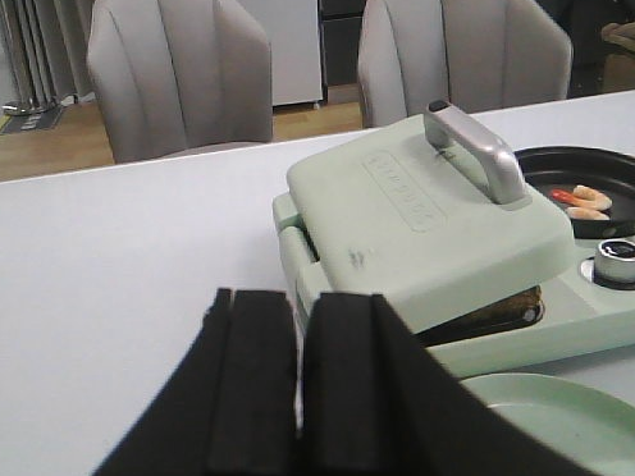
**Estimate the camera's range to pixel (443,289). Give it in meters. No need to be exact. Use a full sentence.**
In camera coordinates, pixel (443,289) has a depth of 0.41 m.

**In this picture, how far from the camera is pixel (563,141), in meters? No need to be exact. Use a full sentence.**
Pixel (563,141) is at a depth of 0.87 m.

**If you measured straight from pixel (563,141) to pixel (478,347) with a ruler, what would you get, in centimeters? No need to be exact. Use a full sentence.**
The Euclidean distance from pixel (563,141) to pixel (478,347) measures 54 cm.

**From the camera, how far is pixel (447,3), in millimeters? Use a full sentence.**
The distance from the camera to pixel (447,3) is 1419 mm.

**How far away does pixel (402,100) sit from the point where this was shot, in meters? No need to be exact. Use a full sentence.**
Pixel (402,100) sits 1.42 m from the camera.

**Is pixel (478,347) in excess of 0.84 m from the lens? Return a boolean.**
False

